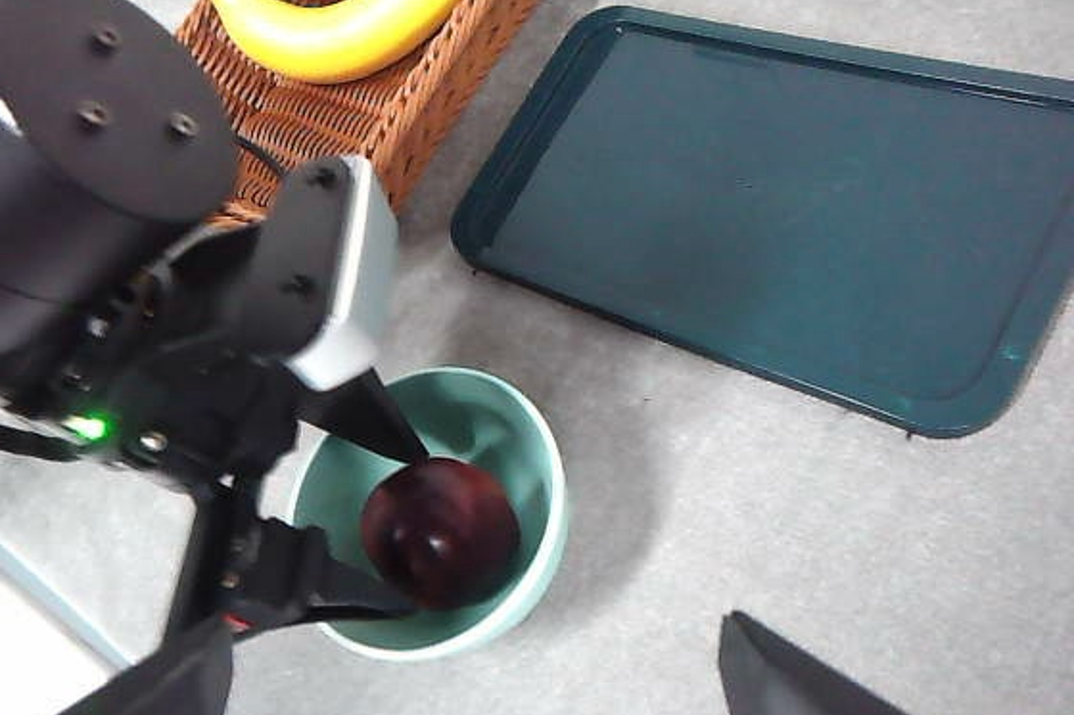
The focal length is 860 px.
Say the depth of the plum near <440, 530>. Roughly is fine. Spell it out.
Thirty-three centimetres.

the plum near <440, 530> how wide
Roughly is fine. Spell it out.
Six centimetres.

